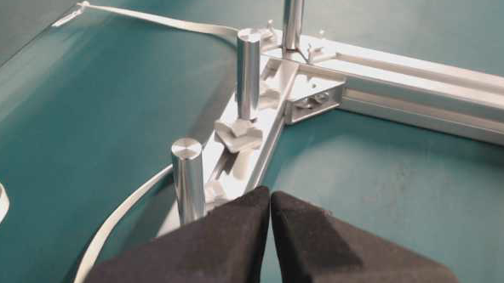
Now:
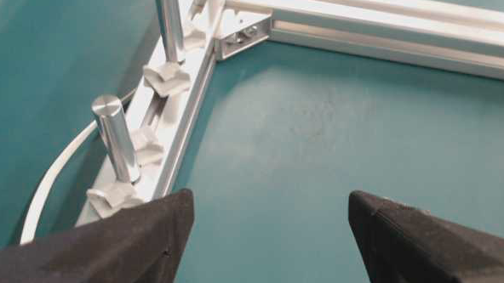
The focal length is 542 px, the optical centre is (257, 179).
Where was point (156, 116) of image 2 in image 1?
[223, 172]
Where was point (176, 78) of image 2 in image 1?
[248, 135]
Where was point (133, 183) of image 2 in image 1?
hidden
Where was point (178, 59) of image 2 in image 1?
[250, 116]
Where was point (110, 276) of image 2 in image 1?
on the gripper
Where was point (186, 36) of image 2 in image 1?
[260, 95]
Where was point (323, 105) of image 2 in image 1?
[395, 177]
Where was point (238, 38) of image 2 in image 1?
[309, 104]
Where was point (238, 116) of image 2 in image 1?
[306, 180]
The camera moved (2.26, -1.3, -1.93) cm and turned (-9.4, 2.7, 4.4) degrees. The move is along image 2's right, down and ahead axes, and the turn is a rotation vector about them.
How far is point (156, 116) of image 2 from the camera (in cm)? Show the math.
Match in image 1: (223, 172)
Lens distortion: small
Corrected for the turn = (223, 172) rotated by (9.4, -2.7, -4.4) degrees = (193, 86)
Disparity in x = 193 - 156 = 37 px
Pixels from centre = 193 - 257 = -64 px
Depth = (focal length * move right - pixels from centre * move ahead) / disparity = (542 * 2.26 - (-64) * (-1.93)) / 37 = (1224.92 - 123.52) / 37 = 1101.4 / 37 = 29.8 cm
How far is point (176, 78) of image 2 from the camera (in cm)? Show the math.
Match in image 1: (248, 135)
Lens distortion: small
Corrected for the turn = (248, 135) rotated by (9.4, -2.7, -4.4) degrees = (215, 45)
Disparity in x = 215 - 176 = 39 px
Pixels from centre = 215 - 257 = -42 px
Depth = (focal length * move right - pixels from centre * move ahead) / disparity = (542 * 2.26 - (-42) * (-1.93)) / 39 = (1224.92 - 81.06) / 39 = 1143.86 / 39 = 29.3 cm
